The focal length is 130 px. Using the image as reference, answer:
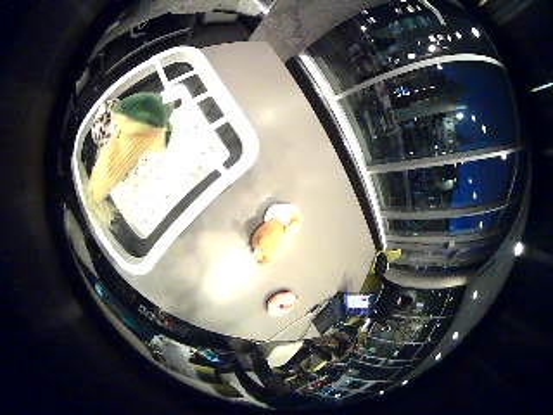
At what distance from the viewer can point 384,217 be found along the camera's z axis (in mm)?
2380

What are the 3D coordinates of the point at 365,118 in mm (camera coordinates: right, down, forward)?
(1178, -884, 1822)

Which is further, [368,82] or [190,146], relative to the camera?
[368,82]

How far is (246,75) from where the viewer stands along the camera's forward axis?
37.7 cm

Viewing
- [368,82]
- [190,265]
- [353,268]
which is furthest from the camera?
[368,82]

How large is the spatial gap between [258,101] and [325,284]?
2.968ft

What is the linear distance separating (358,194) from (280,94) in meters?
2.452

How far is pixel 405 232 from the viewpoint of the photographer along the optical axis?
2391mm

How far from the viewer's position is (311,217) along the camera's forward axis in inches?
20.36

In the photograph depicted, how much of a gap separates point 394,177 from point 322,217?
303.6 centimetres

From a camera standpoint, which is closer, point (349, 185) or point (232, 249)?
point (232, 249)

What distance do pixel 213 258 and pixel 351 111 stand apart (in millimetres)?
2127

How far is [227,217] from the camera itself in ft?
1.034

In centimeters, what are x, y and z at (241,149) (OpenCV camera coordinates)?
(-10.6, -4.8, 25.2)

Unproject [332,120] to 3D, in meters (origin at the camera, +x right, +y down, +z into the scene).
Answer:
(0.474, -0.628, 1.430)

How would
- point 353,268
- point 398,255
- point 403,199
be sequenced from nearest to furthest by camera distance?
point 353,268 → point 398,255 → point 403,199

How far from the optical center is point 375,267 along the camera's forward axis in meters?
1.598

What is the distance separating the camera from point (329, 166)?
0.613 m

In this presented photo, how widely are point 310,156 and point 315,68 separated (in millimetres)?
1574

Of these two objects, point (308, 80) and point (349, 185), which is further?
point (308, 80)

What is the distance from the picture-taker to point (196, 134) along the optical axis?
254 mm

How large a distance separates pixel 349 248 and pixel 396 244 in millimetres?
3508

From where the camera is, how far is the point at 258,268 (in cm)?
34.5
